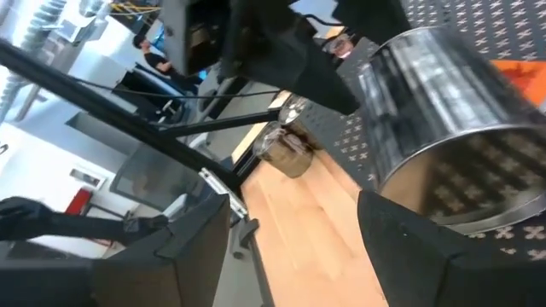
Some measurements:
> Distance of point [45, 191] from the lens?
1) 1474.0 centimetres
2) 816.0 centimetres
3) 451.8 centimetres
4) 2662.5 centimetres
3
> What's the depth of point [79, 45] in this frame?
1) 116.2 centimetres
2) 865.6 centimetres
3) 443.2 centimetres
4) 226.9 centimetres
3
> which one closer to camera, point [531, 237] or point [23, 160]?
1) point [23, 160]
2) point [531, 237]
2
